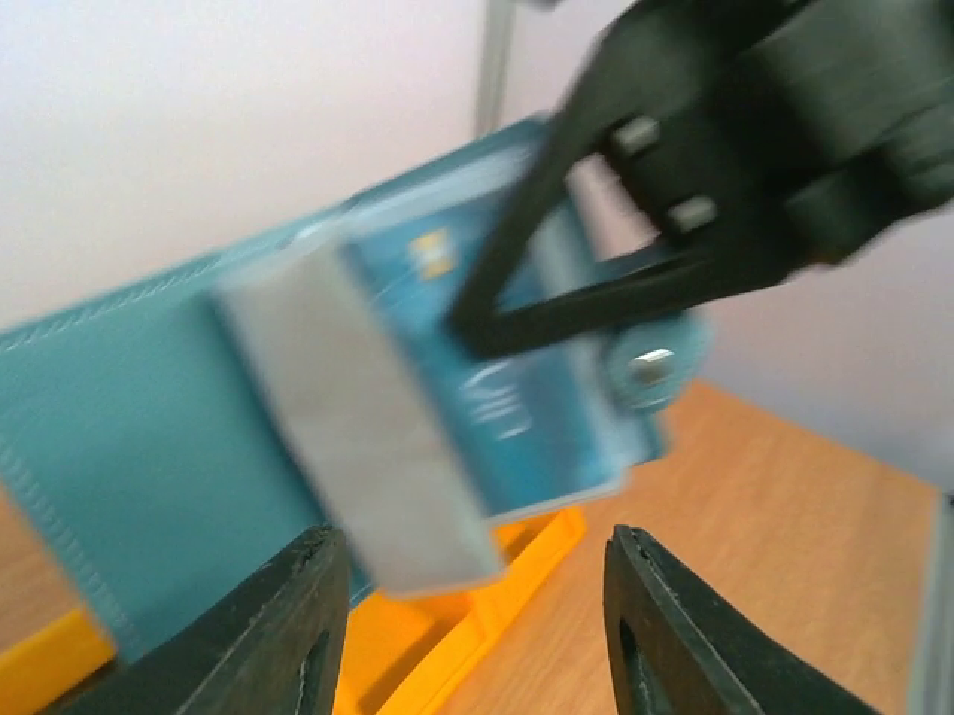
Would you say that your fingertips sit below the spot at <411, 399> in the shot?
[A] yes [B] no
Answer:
A
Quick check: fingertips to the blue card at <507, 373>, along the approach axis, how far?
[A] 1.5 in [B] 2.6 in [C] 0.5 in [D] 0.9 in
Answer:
B
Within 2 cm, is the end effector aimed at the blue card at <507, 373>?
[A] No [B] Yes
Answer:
B
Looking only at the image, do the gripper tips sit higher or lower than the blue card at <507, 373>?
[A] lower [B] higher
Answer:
A
